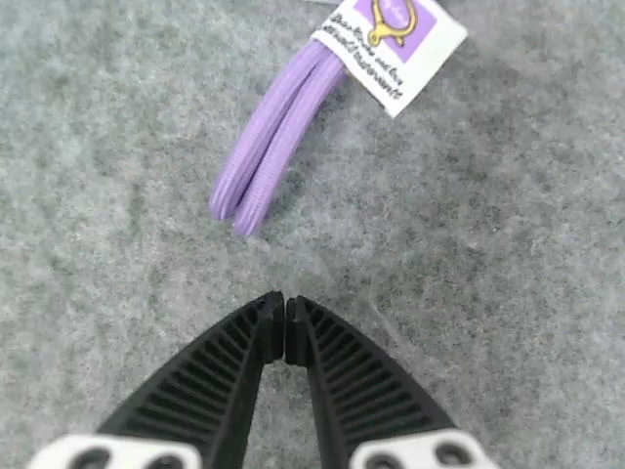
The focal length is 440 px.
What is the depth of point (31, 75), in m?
0.141
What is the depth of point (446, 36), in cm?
15.2
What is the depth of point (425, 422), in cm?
8.4
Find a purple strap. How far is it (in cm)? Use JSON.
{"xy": [257, 163], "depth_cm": 13.9}
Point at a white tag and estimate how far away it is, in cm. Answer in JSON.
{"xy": [392, 43], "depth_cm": 14.9}
